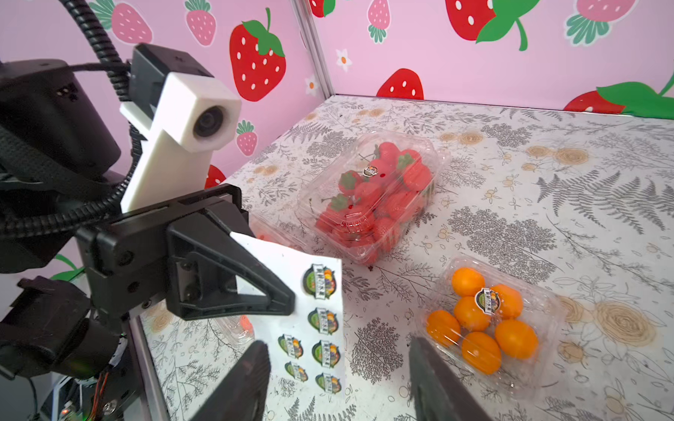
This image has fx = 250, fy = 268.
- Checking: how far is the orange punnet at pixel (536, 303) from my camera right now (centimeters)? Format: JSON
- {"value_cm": 26.5}
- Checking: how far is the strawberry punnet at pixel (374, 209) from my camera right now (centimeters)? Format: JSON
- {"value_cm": 34.3}
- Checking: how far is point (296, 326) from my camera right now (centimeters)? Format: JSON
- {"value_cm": 15.9}
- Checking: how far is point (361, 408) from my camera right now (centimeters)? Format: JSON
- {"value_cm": 25.1}
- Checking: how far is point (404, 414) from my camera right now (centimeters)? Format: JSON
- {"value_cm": 23.8}
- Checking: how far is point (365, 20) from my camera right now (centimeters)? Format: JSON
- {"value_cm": 64.4}
